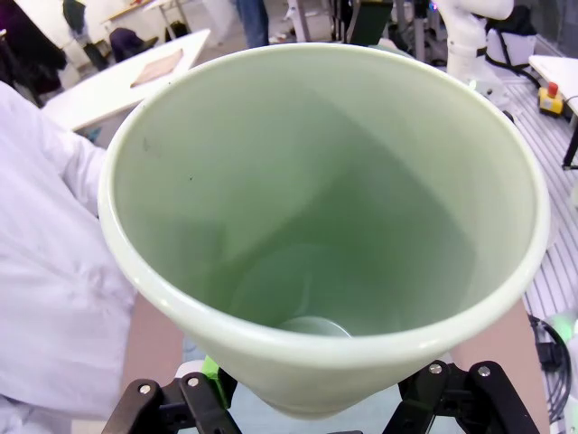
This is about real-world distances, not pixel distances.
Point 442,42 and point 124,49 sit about 130 in from each other.
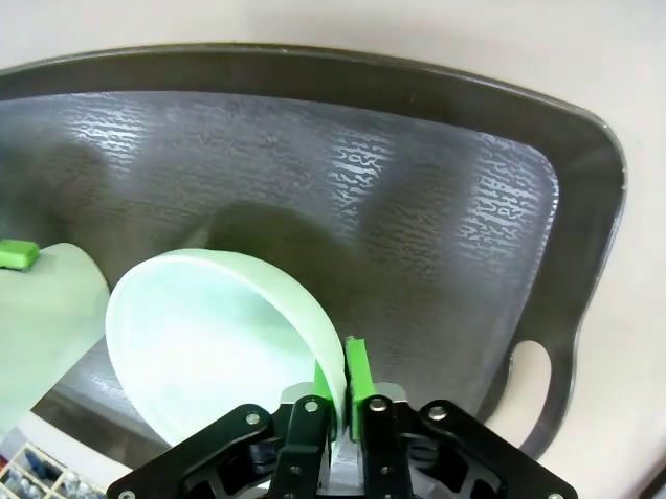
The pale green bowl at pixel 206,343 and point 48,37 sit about 8 in from each other.
